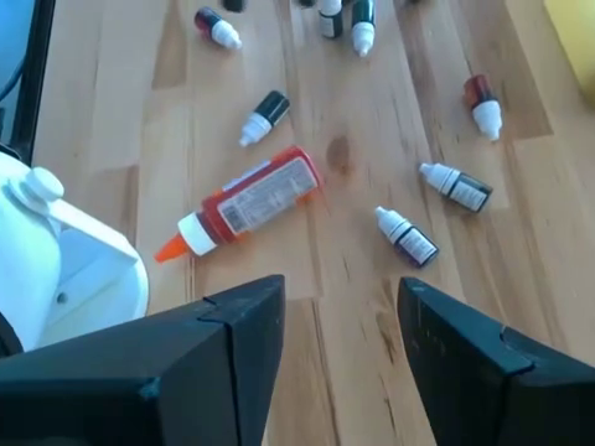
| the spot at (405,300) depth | 9.8 centimeters |
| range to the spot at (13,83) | 36.1 centimeters |
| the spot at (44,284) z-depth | 18.4 centimeters |
